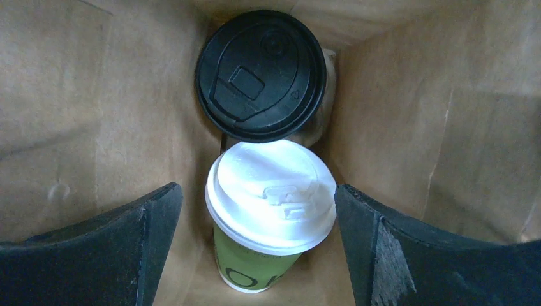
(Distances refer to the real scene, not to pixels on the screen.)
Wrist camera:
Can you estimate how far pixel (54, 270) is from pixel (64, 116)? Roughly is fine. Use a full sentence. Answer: Pixel (64, 116) and pixel (54, 270) are 6 centimetres apart.
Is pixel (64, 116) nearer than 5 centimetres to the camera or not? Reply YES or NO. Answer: NO
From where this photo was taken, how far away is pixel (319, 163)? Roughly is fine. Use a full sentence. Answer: Pixel (319, 163) is at a depth of 18 centimetres.
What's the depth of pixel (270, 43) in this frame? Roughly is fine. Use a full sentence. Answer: The range from the camera to pixel (270, 43) is 17 centimetres.
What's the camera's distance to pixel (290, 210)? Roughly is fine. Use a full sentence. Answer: The range from the camera to pixel (290, 210) is 16 centimetres.
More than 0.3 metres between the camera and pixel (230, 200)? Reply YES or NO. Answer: NO
